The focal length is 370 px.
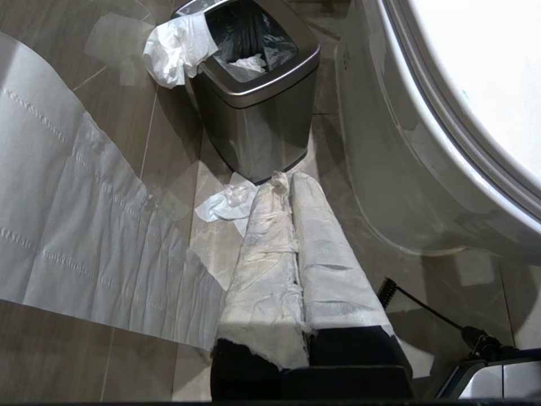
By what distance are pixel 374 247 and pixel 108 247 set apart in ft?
1.984

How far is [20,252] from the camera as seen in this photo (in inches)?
5.84

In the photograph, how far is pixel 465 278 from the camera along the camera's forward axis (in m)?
0.702

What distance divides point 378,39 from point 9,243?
42.5 cm

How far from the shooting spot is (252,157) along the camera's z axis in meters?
0.710

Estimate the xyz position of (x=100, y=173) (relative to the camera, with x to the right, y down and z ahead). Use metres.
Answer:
(-0.102, -0.017, 0.213)

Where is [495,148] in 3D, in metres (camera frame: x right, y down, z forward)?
(0.184, -0.045, 0.309)

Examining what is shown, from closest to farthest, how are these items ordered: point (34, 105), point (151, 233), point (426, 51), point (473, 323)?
point (34, 105) < point (151, 233) < point (426, 51) < point (473, 323)

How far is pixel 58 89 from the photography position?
0.169 meters

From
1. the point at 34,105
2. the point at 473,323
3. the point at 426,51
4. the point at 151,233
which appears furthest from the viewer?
the point at 473,323

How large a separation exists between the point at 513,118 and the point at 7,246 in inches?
14.37

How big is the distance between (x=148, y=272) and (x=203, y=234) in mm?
487

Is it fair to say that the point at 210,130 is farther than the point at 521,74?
Yes

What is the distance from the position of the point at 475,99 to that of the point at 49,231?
336 mm

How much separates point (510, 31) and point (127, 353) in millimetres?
560

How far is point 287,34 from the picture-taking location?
0.579m

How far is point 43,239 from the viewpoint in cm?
16.2

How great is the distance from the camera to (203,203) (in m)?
0.799

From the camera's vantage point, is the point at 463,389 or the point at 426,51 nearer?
the point at 426,51

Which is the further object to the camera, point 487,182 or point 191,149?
point 191,149

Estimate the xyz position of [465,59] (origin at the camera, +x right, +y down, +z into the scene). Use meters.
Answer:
(0.176, -0.129, 0.338)

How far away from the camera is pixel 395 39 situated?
0.402m

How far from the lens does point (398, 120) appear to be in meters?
0.424
